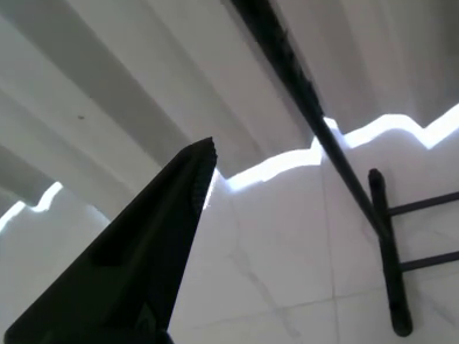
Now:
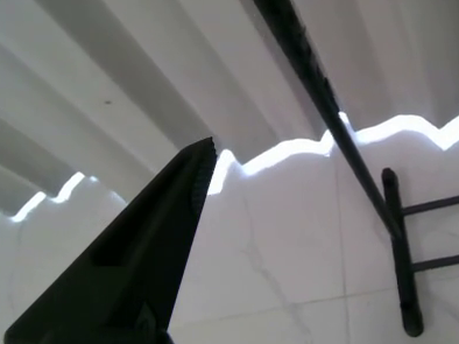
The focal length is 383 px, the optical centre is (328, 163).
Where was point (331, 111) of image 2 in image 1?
[315, 113]
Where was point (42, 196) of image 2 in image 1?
[21, 206]
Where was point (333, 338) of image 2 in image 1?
[323, 341]
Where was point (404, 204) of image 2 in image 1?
[391, 205]
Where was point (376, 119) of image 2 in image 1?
[363, 120]
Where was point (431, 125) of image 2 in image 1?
[416, 124]
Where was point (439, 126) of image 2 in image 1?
[424, 125]
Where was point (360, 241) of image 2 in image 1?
[348, 243]
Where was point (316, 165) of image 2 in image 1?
[303, 171]
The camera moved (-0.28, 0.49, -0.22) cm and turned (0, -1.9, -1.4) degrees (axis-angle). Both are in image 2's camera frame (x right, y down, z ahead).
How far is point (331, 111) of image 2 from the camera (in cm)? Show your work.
In image 1: (315, 113)
Lens distortion: small
Corrected for the turn = (315, 113) rotated by (0, 1.9, 1.4) degrees = (329, 113)
Shift in x = 329 - 331 = -2 px, too small to triangulate
Depth ≈ 51.4 cm
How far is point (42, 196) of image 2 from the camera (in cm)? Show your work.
In image 1: (21, 206)
Lens distortion: small
Corrected for the turn = (21, 206) rotated by (0, 1.9, 1.4) degrees = (40, 198)
Shift in x = 40 - 42 = -2 px, too small to triangulate
Depth ≈ 141.3 cm
